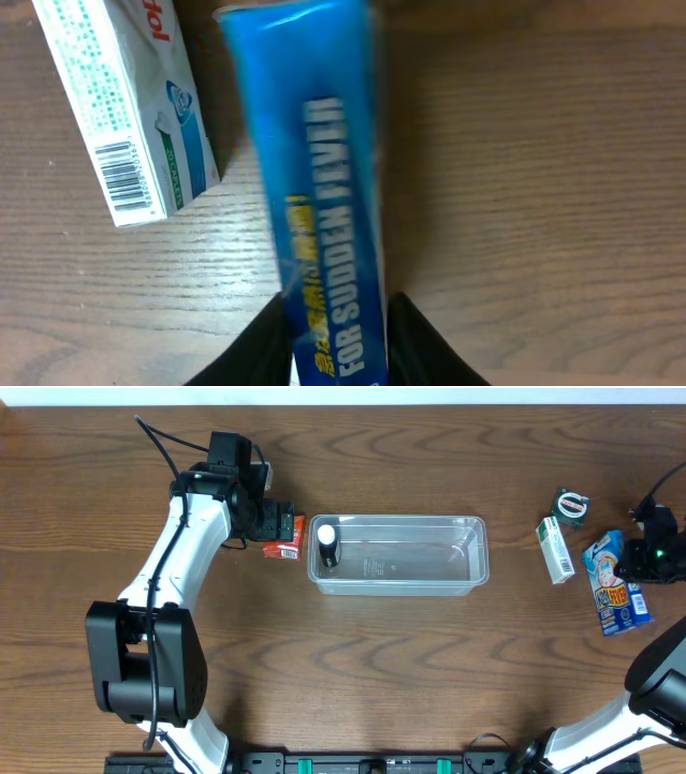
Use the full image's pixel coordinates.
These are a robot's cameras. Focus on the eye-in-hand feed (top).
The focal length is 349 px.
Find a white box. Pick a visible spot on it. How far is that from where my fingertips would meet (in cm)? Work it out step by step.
Where the fingertips would meet: pixel (339, 319), depth ≈ 9.5 cm
White box: pixel (130, 107), depth ≈ 12.1 cm
Forward = object depth − fingertip depth = 12.1 − 9.5 = 2.6 cm
Right of the fingertips ≈ -7.3 cm
Down from the fingertips ≈ -6.4 cm
Total distance = √(forward² + right² + down²) = √(2.6² + (-7.3)² + (-6.4)²) = 10.1 cm
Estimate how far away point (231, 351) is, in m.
0.063
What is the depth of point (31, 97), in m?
0.175
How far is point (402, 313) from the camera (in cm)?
7.9
